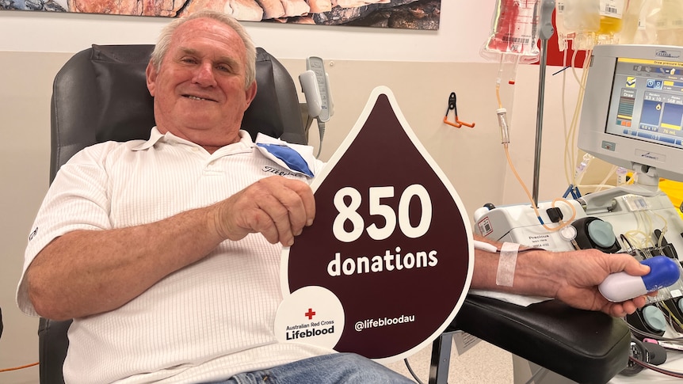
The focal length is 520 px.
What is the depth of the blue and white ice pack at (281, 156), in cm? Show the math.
Edges: (256, 146), (313, 165)
Physical size ≈ 16.3 cm
Size in the image = √((313 − 256)² + (165 − 146)²) = 60 px
Distance = focal length × physical size ÷ size in the image = 520 × 16.3 ÷ 60 = 141.3 cm
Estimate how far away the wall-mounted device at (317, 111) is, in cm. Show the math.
Edges: (311, 56), (318, 157)
Physical size ≈ 35.3 cm
Size in the image = √((318 − 311)² + (157 − 56)²) = 101 px
Distance = focal length × physical size ÷ size in the image = 520 × 35.3 ÷ 101 = 181.7 cm
